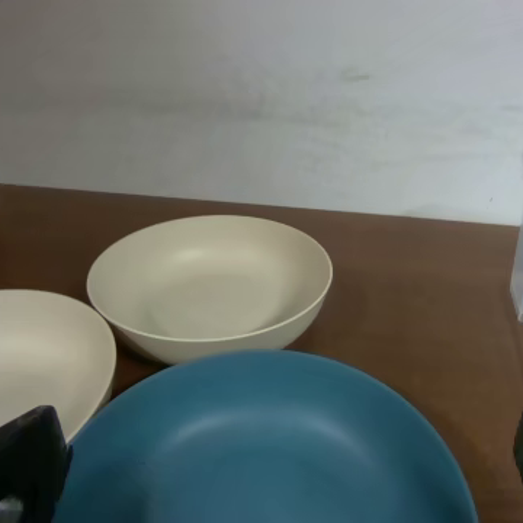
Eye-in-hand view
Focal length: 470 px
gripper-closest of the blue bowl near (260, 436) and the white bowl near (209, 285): the blue bowl
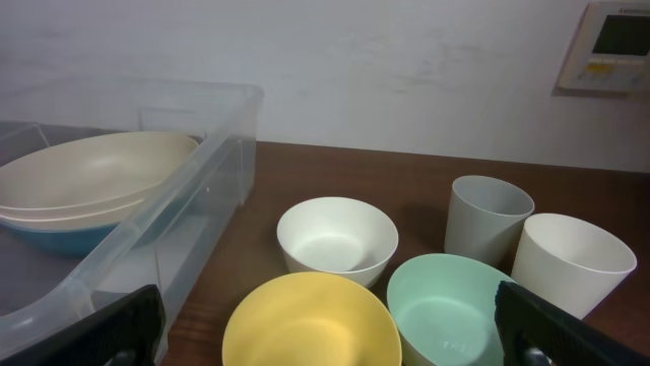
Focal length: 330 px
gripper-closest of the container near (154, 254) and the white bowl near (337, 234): the container
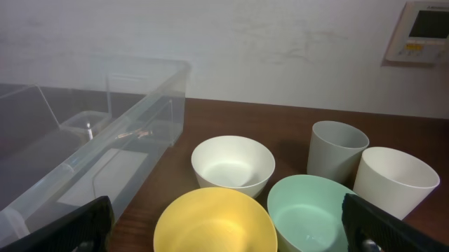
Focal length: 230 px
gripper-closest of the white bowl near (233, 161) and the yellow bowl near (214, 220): the yellow bowl
